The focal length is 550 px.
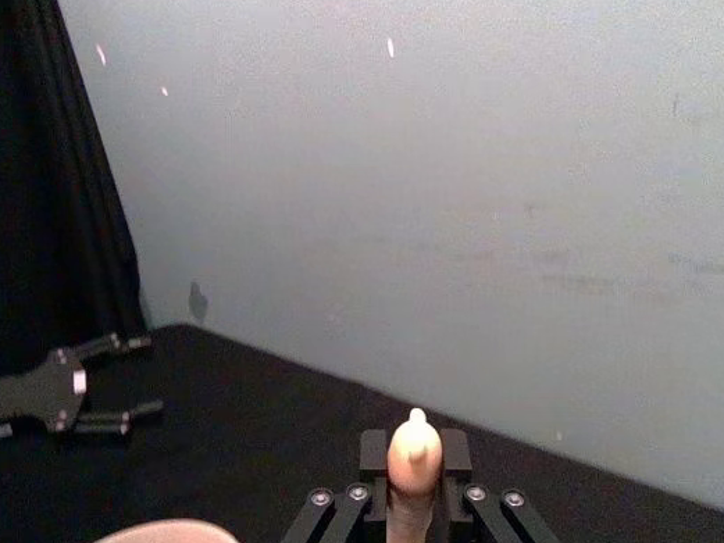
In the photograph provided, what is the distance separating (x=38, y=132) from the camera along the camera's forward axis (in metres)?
0.947

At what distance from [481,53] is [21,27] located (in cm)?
84.2

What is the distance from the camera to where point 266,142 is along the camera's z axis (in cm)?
65.1

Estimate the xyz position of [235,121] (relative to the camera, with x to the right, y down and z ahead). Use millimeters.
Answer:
(-155, -185, 681)

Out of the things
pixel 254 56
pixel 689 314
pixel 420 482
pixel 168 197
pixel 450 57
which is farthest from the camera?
pixel 168 197

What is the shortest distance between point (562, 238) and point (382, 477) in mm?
328

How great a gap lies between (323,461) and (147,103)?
0.597 m

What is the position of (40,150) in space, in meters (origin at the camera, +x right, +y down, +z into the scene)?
(-0.546, -0.206, 0.953)

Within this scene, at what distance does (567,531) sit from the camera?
1.302 ft

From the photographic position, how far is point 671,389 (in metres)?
0.396

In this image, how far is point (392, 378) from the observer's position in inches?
24.24

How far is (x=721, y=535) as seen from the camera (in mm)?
362

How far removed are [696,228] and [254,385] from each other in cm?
51.2

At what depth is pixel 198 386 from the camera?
2.310 ft

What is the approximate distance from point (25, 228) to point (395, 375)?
2.362 ft

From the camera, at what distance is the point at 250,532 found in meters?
0.437

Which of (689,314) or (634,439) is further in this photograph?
(634,439)

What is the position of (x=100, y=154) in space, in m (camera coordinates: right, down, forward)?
(-0.456, -0.204, 0.975)

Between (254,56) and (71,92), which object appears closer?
(254,56)

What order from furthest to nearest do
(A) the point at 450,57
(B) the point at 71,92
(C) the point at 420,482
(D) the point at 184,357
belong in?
(B) the point at 71,92
(D) the point at 184,357
(A) the point at 450,57
(C) the point at 420,482

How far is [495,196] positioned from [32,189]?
837 millimetres

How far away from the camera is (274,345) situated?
772mm
